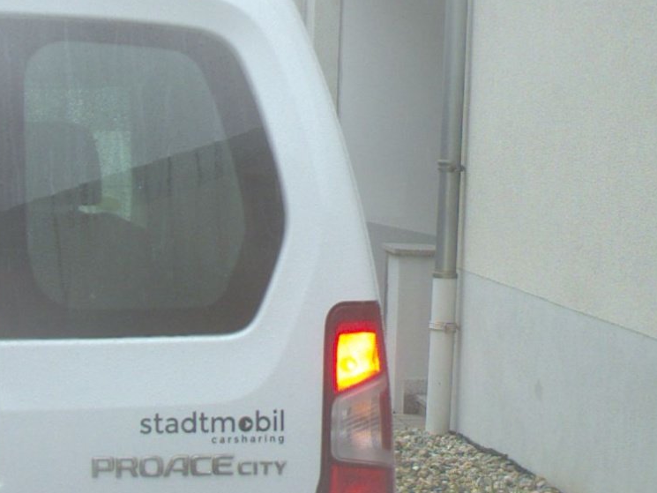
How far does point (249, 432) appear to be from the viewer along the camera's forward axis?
198 inches

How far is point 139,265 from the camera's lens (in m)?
5.05

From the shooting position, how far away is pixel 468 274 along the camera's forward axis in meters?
13.9

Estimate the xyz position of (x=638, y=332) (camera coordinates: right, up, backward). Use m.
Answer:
(1.11, -0.30, -10.91)

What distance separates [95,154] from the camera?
503 cm

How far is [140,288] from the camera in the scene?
503cm

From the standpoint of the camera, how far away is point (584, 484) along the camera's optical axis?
38.7 ft

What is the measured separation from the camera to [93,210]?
16.4 ft

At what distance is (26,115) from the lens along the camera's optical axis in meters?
5.03

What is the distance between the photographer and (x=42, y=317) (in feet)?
16.4

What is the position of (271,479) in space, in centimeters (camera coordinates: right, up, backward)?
(-10, -38, -502)

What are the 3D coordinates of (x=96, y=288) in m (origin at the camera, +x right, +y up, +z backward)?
(-0.38, -0.07, -5.01)
